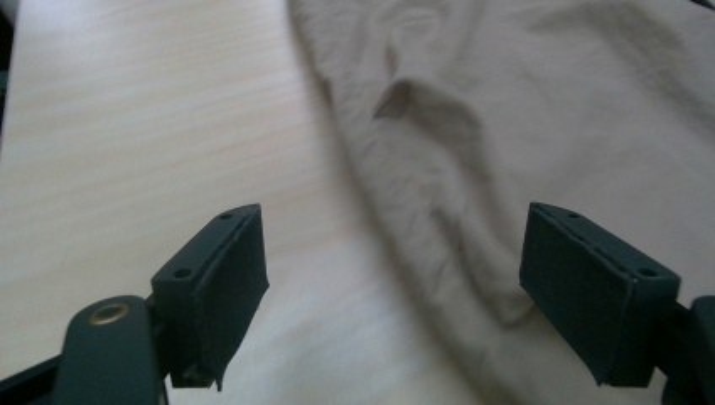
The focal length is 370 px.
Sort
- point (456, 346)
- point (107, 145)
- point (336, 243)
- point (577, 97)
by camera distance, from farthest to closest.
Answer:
point (577, 97) → point (107, 145) → point (336, 243) → point (456, 346)

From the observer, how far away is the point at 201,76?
0.224 metres

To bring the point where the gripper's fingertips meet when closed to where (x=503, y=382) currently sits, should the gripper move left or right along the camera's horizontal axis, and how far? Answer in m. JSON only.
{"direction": "right", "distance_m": 0.044}

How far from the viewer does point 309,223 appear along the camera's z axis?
0.168 m

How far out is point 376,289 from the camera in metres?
0.151

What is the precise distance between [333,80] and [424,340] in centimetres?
15.7

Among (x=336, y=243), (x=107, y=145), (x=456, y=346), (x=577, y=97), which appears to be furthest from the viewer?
(x=577, y=97)

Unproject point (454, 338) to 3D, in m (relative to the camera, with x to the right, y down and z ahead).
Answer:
(0.037, 0.052, 0.140)

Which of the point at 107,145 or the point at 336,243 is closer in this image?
the point at 336,243

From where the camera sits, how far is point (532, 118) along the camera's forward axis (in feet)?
0.688

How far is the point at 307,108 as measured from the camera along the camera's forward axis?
210mm

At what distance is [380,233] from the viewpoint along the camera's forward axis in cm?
16.6

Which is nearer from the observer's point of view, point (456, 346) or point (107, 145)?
point (456, 346)

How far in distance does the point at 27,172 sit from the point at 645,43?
15.18 inches

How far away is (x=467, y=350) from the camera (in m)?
0.138

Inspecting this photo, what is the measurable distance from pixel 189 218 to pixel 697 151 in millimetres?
267

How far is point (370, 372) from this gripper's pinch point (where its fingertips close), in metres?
0.058

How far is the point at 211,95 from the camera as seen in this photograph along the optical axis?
0.215 meters

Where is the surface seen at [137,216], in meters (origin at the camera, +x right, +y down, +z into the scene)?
(-0.102, 0.006, 0.168)

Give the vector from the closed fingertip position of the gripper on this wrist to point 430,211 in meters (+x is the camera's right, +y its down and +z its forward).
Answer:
(0.025, -0.003, 0.058)

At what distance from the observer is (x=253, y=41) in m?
0.246

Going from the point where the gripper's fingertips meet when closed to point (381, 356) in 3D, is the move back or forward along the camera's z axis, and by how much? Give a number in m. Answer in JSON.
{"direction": "forward", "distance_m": 0.023}

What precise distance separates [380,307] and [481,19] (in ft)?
0.748

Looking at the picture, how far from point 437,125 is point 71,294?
18.7cm

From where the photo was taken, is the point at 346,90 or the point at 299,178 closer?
the point at 299,178

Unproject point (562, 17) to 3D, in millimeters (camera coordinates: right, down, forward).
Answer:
(152, -138, 270)

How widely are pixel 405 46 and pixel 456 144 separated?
0.091 meters
